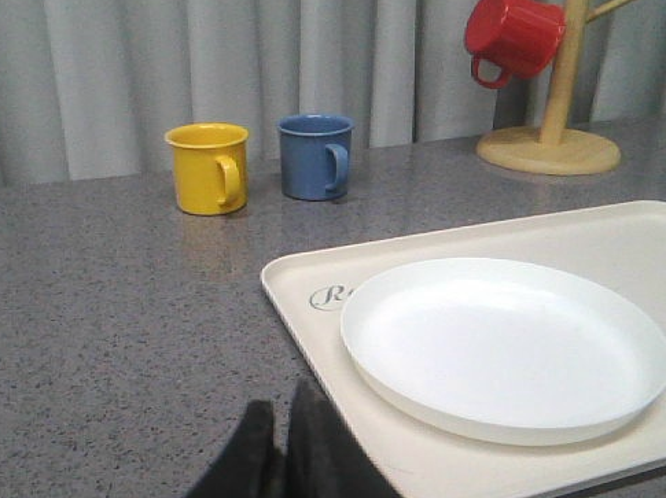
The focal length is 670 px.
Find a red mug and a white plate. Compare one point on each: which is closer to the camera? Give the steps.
Red mug: pixel (514, 30), depth ≈ 64.9 cm
White plate: pixel (501, 351), depth ≈ 40.7 cm
Depths: 40.7 < 64.9
Closer to the camera: white plate
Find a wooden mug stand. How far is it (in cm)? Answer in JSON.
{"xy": [554, 147], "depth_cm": 74.7}
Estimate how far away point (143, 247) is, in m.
0.565
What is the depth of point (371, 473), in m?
0.092
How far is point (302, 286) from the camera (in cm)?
49.2
